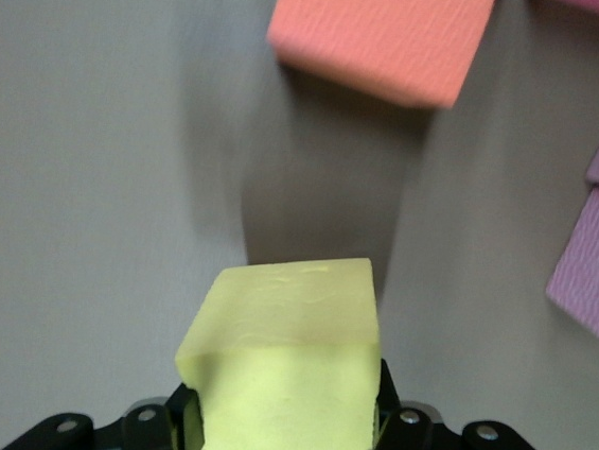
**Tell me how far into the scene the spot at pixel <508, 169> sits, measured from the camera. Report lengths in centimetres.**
18.8

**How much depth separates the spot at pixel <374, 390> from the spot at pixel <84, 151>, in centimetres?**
6.1

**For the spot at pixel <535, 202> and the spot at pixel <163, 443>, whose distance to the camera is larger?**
spot at pixel <535, 202>

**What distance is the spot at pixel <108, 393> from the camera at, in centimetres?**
22.5

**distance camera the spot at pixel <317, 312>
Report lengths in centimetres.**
13.7

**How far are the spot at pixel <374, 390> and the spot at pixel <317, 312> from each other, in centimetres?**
3.0

